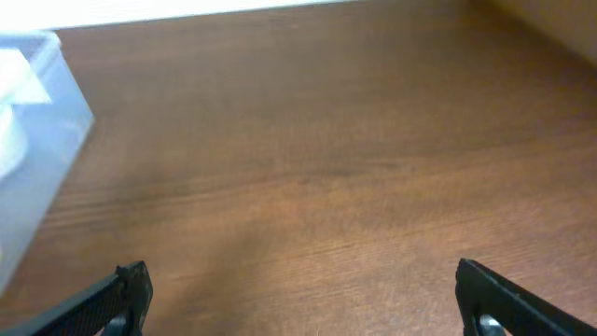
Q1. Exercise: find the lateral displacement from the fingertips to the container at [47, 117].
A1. 22.4cm to the left

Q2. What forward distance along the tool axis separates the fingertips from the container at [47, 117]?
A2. 18.9cm

